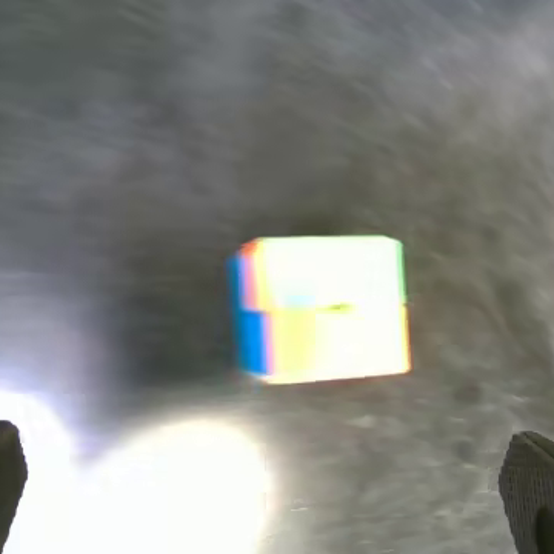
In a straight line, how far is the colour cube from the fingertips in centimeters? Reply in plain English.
9.6 cm.
